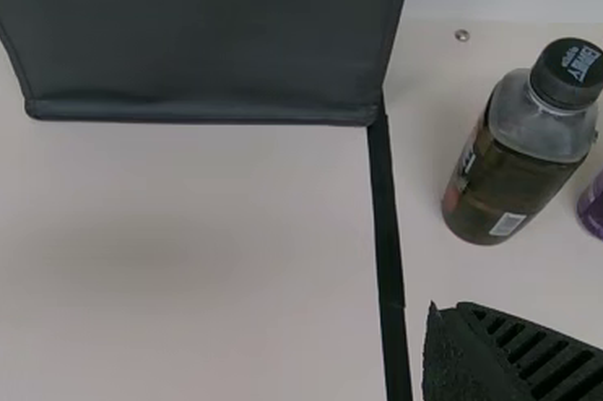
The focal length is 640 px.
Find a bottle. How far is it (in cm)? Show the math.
Pixel: (533, 135)
Endpoints: (481, 117), (576, 166)
Span in pixels = sqrt((576 - 481)**2 + (166 - 117)**2) = 107 px
Physical span ~ 6.5 cm
Distance from the camera = focal length * physical span / span in pixels = 640 * 6.5 / 107 = 38.9 cm
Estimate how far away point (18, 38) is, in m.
0.47
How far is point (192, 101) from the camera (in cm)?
53.0
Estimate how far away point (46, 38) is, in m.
0.47
